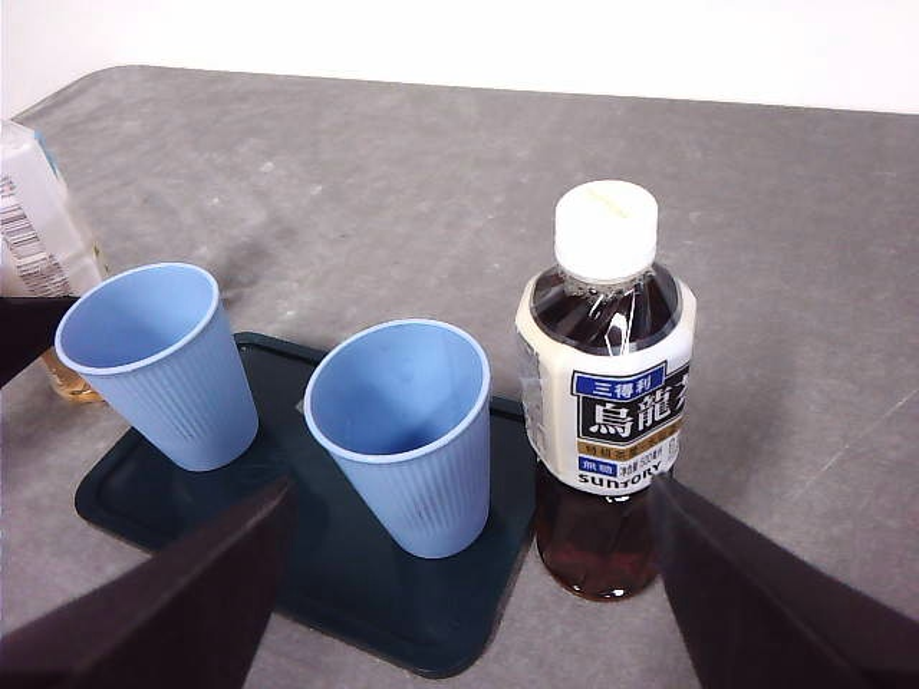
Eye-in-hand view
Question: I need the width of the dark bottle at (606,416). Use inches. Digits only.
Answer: 2.2

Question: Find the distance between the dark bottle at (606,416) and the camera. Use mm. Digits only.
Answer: 215

